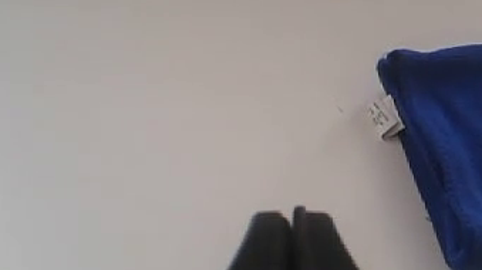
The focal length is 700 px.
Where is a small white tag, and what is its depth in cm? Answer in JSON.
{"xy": [383, 111], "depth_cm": 46.8}
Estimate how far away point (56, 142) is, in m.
0.466
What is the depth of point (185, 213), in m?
0.424
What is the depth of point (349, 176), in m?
0.441
